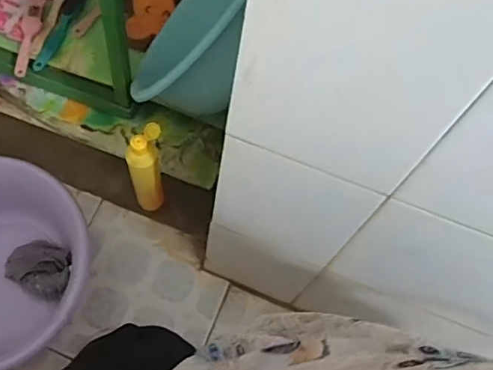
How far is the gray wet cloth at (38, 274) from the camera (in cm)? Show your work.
Opposite edges: (4, 271), (71, 271)
True span across the view ~ 12.2 cm
Span in pixels = 71 - 4 = 67 px
Focal length ~ 510 px
Distance from the camera = focal length * true span / span in pixels = 510 * 12.2 / 67 = 92.9 cm
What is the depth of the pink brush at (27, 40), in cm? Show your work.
Opposite edges: (33, 4), (23, 77)
True span across the view ~ 15.7 cm
Span in pixels = sqrt((33 - 23)**2 + (77 - 4)**2) = 74 px
Distance from the camera = focal length * true span / span in pixels = 510 * 15.7 / 74 = 108.2 cm
